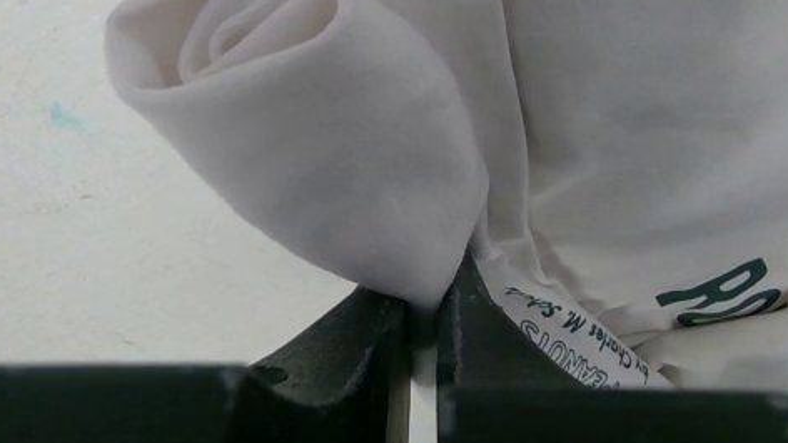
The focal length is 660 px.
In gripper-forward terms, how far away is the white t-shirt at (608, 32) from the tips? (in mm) 17
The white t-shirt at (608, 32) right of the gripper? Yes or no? Yes
